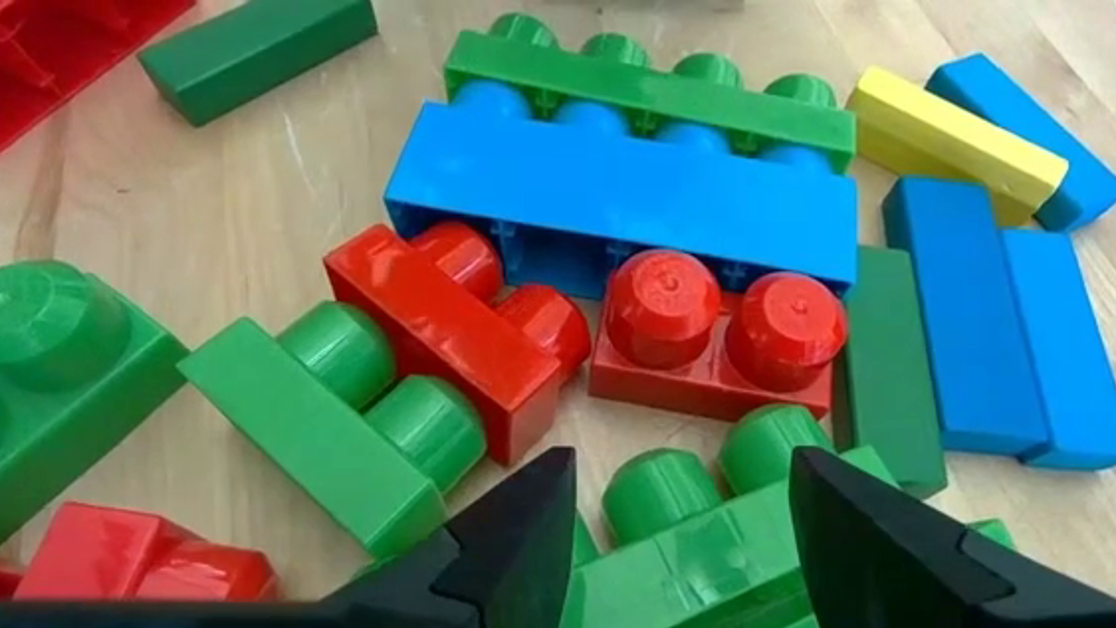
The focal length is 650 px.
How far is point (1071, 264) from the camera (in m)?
0.20
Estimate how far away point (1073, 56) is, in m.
0.27
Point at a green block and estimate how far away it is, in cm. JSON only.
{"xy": [242, 52], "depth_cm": 21.0}
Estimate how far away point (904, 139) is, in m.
0.22
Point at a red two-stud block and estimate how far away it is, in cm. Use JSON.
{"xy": [694, 359], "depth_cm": 16.5}
